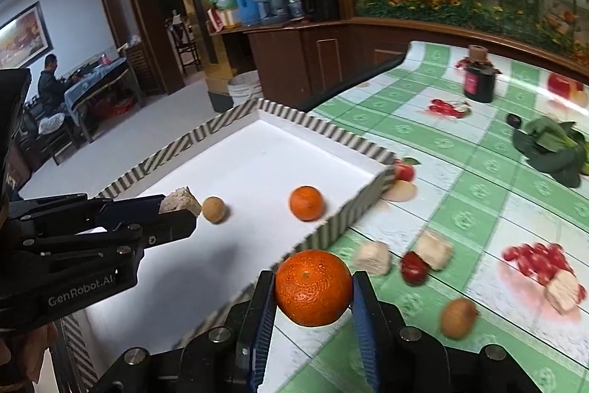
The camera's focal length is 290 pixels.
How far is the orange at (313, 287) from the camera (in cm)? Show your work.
True size ≈ 3.2 cm
Endpoints: (313, 250), (313, 326)
Size in pixels = 326 - 250 = 76 px
Distance = focal length × true size / size in pixels = 290 × 3.2 / 76 = 12.2 cm
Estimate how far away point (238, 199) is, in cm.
29.2
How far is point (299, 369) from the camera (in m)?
0.172
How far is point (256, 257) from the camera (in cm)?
24.1
